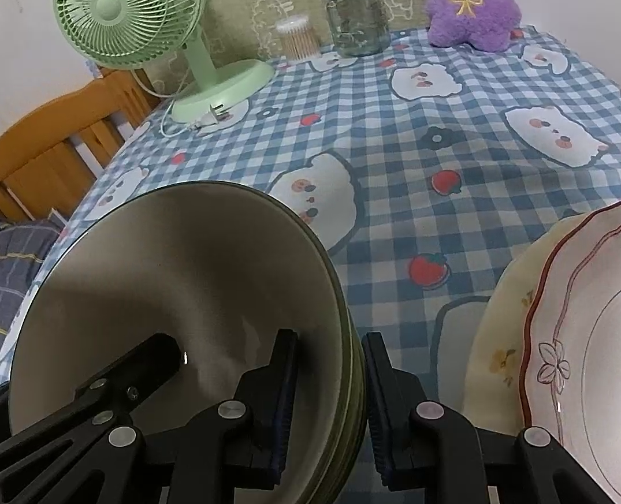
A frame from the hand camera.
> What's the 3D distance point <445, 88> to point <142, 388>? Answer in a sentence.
The Euclidean distance from point <445, 88> to point <142, 388> measures 37.5 centimeters.
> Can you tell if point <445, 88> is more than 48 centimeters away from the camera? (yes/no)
no
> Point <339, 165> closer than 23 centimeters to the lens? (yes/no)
no
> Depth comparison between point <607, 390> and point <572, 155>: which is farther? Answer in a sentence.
Comparing point <572, 155> and point <607, 390>, the more distant object is point <572, 155>.
